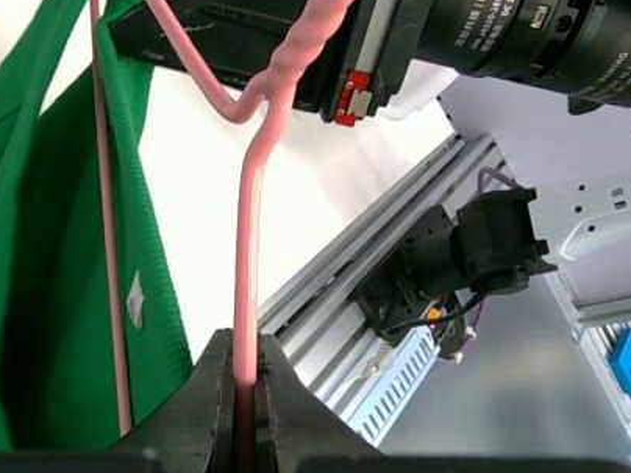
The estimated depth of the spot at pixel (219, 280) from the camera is 18.8 inches.
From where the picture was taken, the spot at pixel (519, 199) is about 21.4 inches away.
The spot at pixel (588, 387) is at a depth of 34.3 inches.
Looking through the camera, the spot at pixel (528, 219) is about 21.1 inches away.
